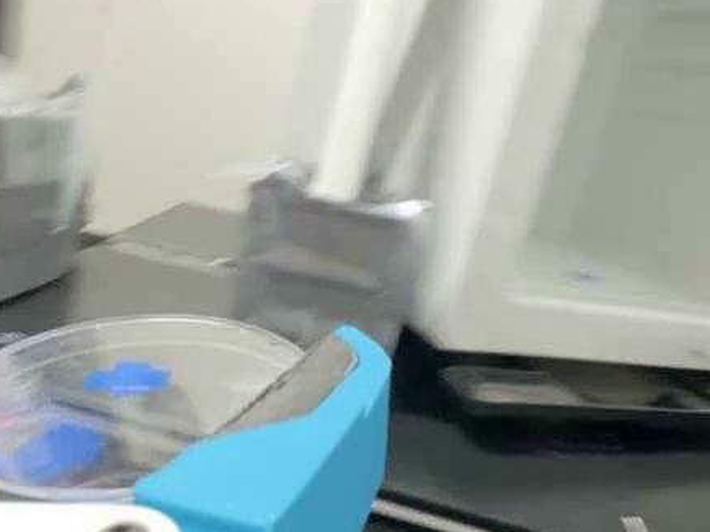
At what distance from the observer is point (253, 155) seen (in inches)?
48.01

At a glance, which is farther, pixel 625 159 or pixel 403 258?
pixel 625 159

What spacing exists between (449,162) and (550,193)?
0.342 metres

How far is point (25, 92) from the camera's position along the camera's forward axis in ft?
1.403

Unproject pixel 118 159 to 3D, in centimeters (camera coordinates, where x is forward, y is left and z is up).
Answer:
(125.5, 41.6, 18.8)

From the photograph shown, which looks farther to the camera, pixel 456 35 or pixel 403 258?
pixel 456 35

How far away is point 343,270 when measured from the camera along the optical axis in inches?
14.79

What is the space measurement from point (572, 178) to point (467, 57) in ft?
1.140

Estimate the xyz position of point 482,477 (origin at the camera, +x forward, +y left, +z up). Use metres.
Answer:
(0.351, -0.063, -0.105)

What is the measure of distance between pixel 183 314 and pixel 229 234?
0.885 feet

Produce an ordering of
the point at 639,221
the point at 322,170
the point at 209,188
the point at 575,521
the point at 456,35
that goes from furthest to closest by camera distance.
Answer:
the point at 209,188 > the point at 639,221 > the point at 456,35 > the point at 322,170 > the point at 575,521

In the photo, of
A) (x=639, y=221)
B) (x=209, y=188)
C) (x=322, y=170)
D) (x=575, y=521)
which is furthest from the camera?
(x=209, y=188)

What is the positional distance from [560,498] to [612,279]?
0.237 meters

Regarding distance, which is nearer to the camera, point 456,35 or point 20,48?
point 456,35

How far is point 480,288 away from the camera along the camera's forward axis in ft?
1.289

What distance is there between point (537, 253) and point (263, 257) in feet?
0.931

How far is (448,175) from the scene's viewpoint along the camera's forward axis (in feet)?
1.337

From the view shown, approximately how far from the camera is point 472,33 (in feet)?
1.308

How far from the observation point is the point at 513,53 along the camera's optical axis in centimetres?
36.8

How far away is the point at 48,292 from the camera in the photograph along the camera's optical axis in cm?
47.1

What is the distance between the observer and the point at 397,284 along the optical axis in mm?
378

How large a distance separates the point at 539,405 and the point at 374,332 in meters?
0.096

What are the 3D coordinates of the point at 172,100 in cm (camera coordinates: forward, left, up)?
(122.2, 31.2, 28.4)
